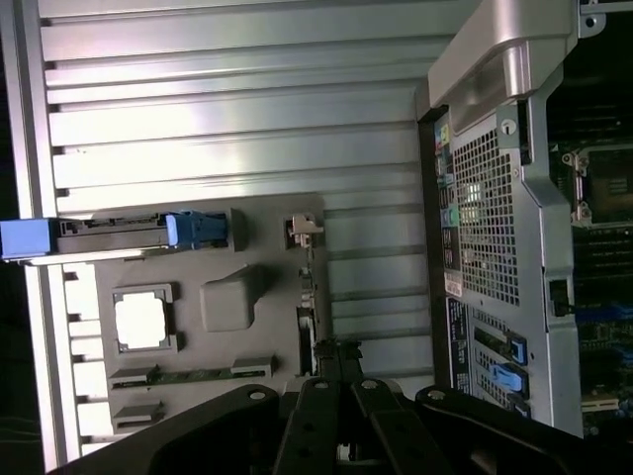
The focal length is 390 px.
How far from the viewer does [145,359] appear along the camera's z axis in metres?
0.363

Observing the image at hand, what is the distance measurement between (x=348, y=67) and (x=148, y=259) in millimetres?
260

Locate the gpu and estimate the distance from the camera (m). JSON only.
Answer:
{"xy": [308, 298], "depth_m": 0.296}

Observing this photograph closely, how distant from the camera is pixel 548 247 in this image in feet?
0.671

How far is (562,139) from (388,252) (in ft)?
0.619

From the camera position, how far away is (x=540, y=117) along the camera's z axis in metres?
0.218

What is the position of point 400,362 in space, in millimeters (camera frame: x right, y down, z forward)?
(82, 116, 375)

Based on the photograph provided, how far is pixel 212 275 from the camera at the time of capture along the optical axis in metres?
0.365

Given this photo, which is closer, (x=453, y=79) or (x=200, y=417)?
(x=200, y=417)

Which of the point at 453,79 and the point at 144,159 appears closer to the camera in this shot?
the point at 453,79

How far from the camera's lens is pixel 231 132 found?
368 millimetres

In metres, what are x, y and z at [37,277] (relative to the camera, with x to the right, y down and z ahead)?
(-0.266, 0.034, 0.368)

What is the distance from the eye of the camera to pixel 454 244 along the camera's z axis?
0.330 meters

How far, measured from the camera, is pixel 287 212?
1.203 ft

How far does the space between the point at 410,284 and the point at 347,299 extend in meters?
0.062

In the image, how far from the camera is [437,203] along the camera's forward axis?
354 millimetres

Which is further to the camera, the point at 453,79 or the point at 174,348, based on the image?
the point at 174,348

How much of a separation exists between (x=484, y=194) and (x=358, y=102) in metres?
0.158
